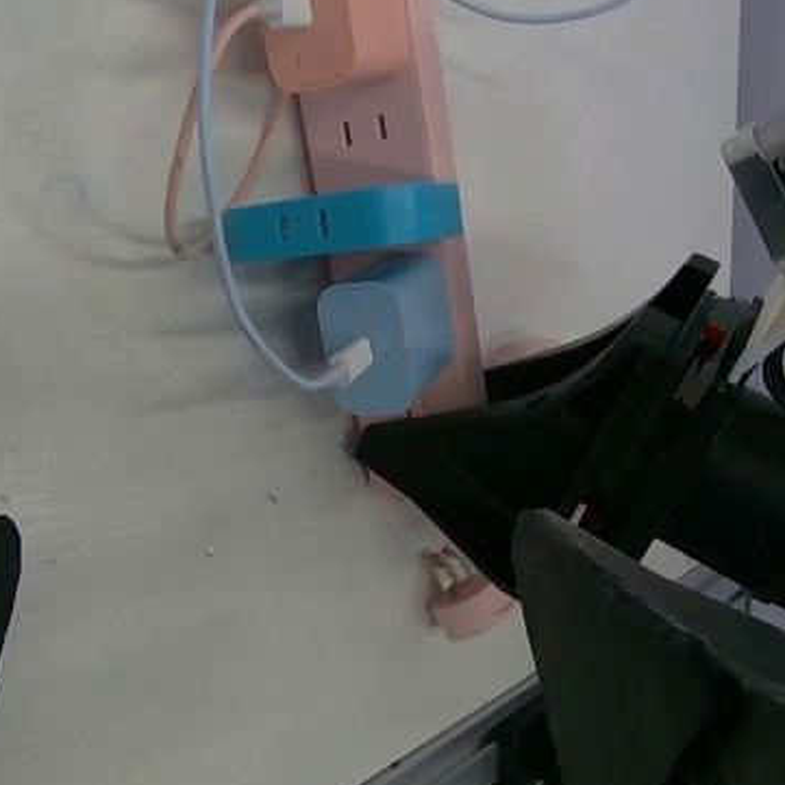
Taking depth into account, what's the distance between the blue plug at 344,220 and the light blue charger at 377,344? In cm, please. Looks like 4.1 cm.
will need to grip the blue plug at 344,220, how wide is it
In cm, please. Probably around 1.8 cm.
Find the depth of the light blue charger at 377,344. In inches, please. Roughly 10.5 in from the viewpoint.
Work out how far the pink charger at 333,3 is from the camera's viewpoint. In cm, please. Roughly 24.3 cm.
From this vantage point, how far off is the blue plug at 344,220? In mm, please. Close to 251 mm.
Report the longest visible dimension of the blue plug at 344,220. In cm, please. 7.6 cm.
